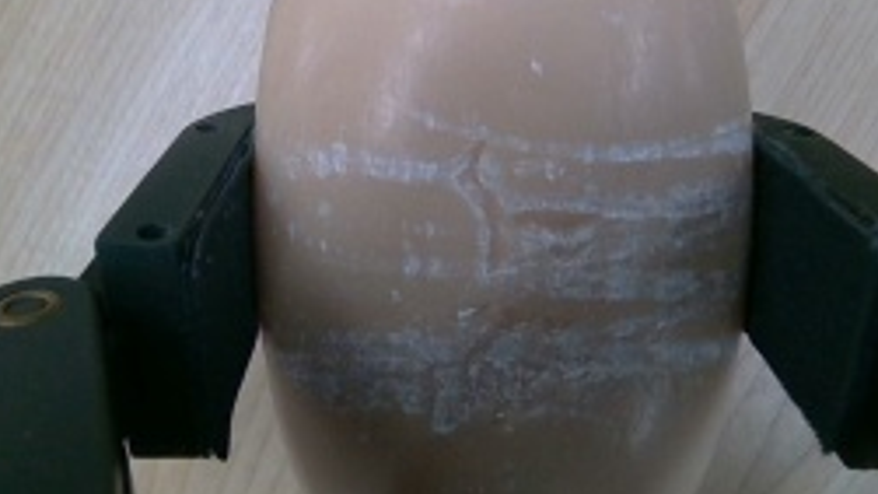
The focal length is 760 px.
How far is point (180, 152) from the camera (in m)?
0.09
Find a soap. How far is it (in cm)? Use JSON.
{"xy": [505, 110], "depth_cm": 6.9}
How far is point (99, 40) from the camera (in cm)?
14.7
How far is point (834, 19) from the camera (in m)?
0.14
